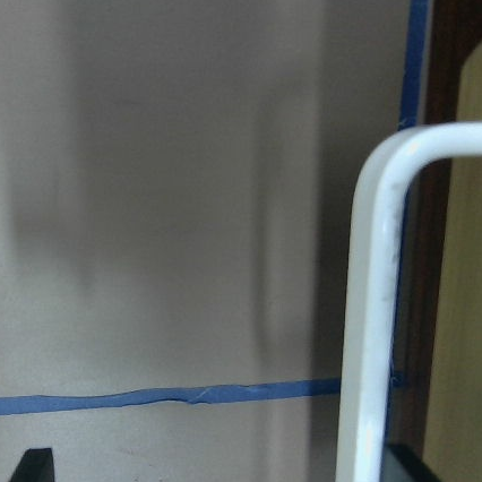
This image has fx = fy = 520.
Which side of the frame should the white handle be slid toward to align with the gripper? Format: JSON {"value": "left"}
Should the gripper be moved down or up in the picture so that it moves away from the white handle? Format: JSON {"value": "down"}
